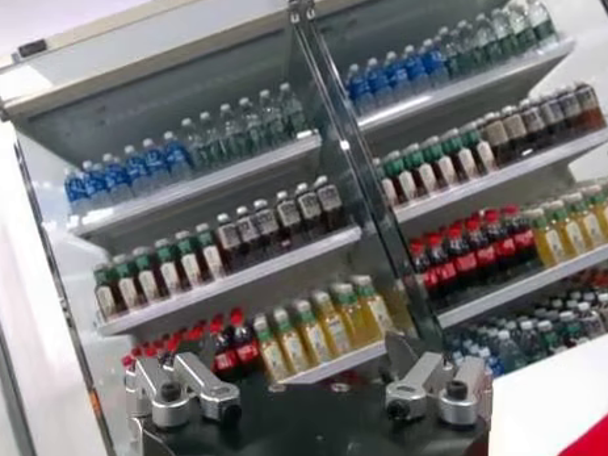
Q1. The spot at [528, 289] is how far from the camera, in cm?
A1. Estimated at 141.0 cm.

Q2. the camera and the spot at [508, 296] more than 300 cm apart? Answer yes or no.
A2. No.

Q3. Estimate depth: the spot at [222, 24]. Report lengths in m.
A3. Around 1.347 m.

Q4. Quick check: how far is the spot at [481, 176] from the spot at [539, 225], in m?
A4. Best guess: 0.243 m.

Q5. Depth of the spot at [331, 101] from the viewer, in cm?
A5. Roughly 133.2 cm.

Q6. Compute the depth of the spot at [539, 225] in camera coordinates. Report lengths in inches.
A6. Roughly 58.0 in.

